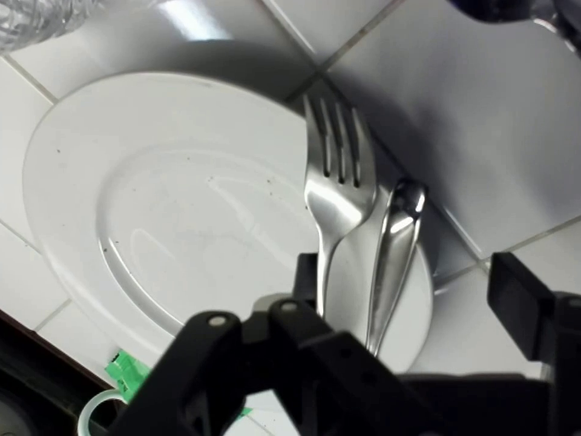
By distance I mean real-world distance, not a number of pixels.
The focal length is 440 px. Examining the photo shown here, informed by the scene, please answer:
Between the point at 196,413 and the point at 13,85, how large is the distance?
0.20 meters

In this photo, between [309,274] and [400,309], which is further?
[400,309]

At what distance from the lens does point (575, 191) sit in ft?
0.54

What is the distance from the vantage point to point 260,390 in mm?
119

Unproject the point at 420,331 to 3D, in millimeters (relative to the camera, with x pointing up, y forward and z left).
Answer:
(-53, 201, -60)

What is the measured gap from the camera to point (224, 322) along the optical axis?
114mm

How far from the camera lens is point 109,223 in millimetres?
237

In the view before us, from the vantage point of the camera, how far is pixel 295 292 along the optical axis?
5.20 inches

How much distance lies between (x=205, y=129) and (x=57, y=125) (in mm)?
67

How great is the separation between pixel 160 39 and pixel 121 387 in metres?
0.26

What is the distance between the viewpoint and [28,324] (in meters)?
0.35

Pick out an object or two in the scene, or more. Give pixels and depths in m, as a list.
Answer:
- fork (339,200): 0.161 m
- white plate (195,200): 0.214 m

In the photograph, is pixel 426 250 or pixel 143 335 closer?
pixel 426 250

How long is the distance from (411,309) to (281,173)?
0.08m

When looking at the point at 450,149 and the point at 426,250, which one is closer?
the point at 450,149

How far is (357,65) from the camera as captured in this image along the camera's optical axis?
16.6cm

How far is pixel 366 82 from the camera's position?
16.9 centimetres

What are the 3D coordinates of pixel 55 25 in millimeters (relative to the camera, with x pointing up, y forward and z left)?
(69, 168, 84)
